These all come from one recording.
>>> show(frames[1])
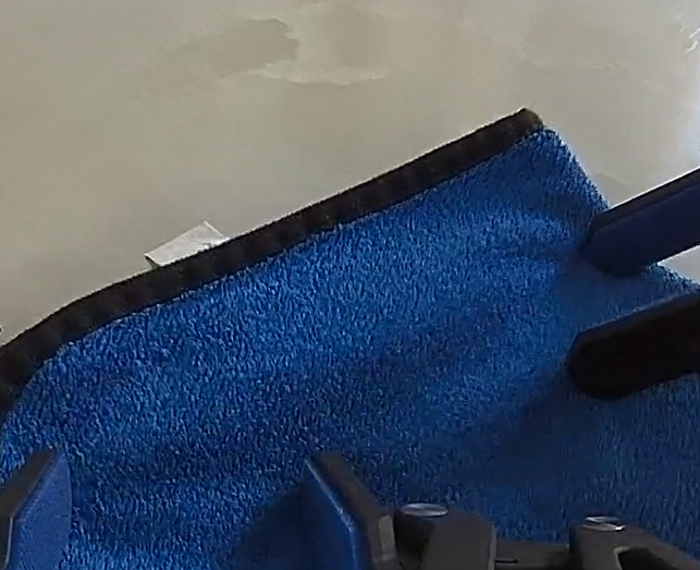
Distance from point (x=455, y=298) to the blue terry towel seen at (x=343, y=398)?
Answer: About 4 cm.
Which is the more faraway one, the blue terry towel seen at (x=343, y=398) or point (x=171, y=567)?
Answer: The blue terry towel seen at (x=343, y=398).
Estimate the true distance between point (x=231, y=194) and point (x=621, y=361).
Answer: About 12 cm.
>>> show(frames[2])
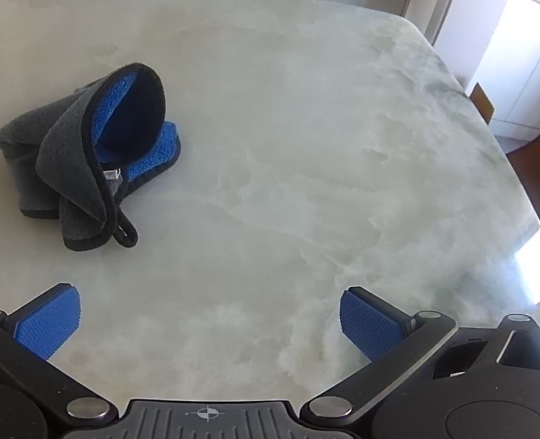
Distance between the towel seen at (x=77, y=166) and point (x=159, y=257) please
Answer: About 10 cm.
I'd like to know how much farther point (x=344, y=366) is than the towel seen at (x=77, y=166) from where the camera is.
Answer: About 4 cm.
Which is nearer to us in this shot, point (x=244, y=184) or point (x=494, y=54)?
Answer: Point (x=244, y=184).
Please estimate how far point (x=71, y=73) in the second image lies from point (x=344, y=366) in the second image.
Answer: About 43 cm.
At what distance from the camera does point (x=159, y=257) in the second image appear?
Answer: About 31 cm.
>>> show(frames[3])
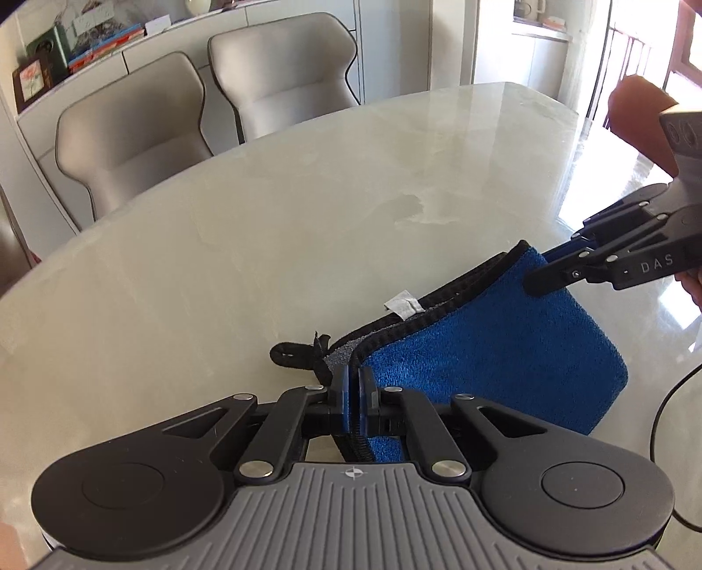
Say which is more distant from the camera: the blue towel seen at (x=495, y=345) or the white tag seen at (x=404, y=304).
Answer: The white tag.
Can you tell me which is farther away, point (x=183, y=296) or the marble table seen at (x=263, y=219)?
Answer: The marble table seen at (x=263, y=219).
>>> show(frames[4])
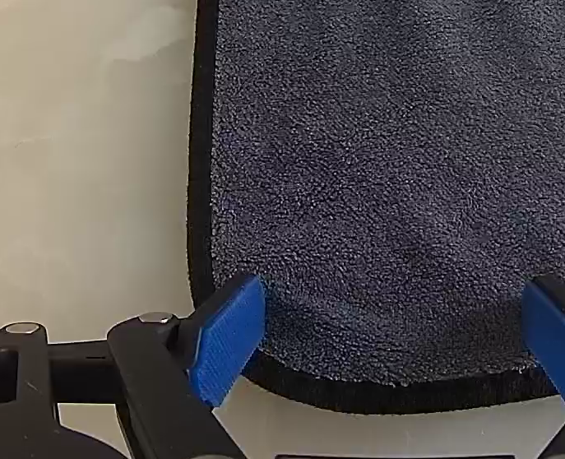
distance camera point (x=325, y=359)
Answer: About 15 cm.
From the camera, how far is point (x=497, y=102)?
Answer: About 17 cm.
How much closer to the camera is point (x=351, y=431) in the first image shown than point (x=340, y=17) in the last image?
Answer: 4 cm.
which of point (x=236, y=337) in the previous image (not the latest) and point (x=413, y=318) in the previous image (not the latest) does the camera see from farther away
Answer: Point (x=236, y=337) in the previous image (not the latest).
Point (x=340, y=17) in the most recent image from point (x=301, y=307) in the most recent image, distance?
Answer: About 10 cm.
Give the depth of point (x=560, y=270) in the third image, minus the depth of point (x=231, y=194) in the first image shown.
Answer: -5 cm.
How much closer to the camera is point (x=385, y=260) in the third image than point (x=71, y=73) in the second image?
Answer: 16 cm.
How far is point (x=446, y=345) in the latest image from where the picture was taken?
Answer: About 15 cm.
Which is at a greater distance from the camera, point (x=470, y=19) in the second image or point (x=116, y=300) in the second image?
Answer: Point (x=470, y=19) in the second image.
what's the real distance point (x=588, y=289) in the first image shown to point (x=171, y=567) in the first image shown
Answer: About 12 cm.
